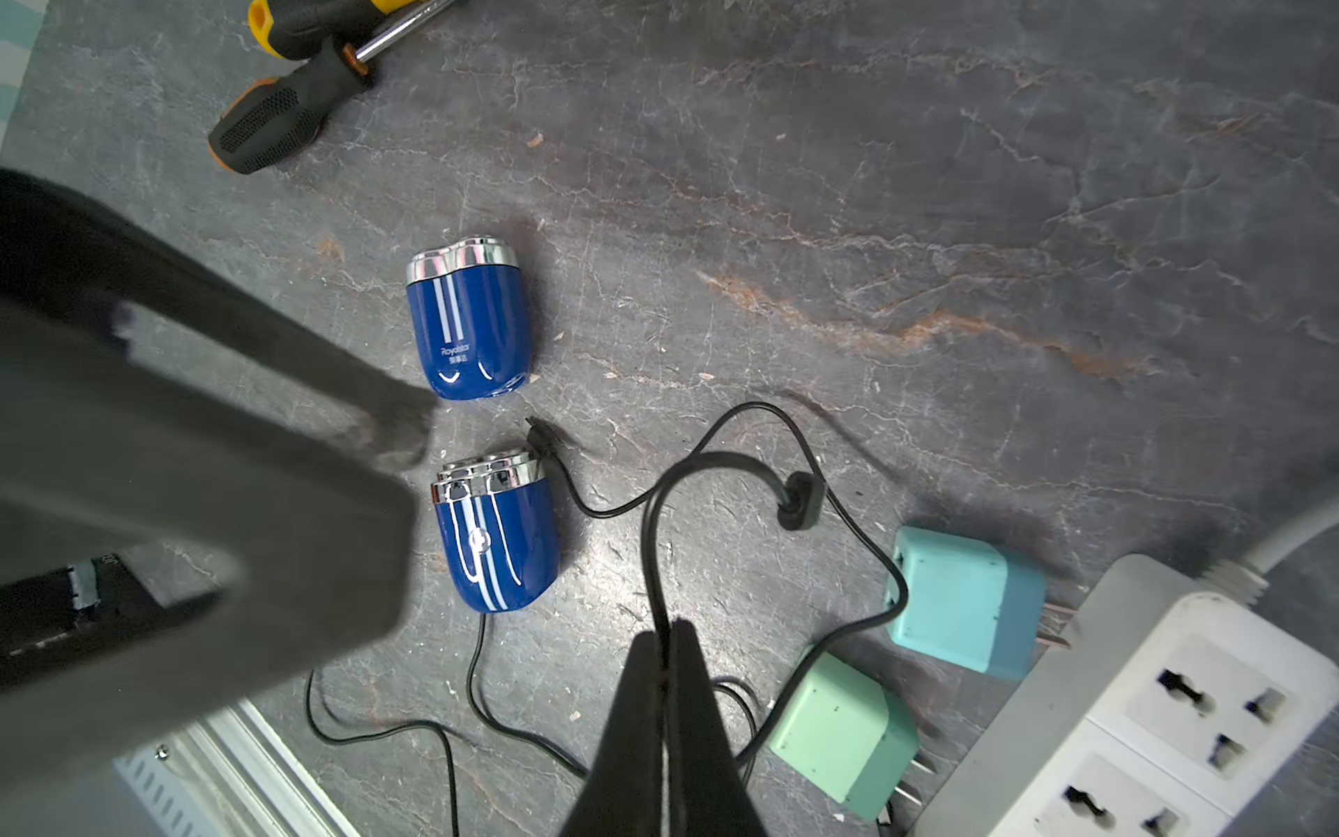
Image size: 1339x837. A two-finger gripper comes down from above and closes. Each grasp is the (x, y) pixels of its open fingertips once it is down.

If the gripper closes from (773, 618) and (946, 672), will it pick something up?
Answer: No

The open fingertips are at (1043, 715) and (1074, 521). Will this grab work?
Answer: No

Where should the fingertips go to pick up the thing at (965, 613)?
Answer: [[856, 562], [1047, 610]]

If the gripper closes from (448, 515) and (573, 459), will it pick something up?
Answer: Yes

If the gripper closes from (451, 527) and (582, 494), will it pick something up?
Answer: Yes

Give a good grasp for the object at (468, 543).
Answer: [[528, 612], [536, 432]]

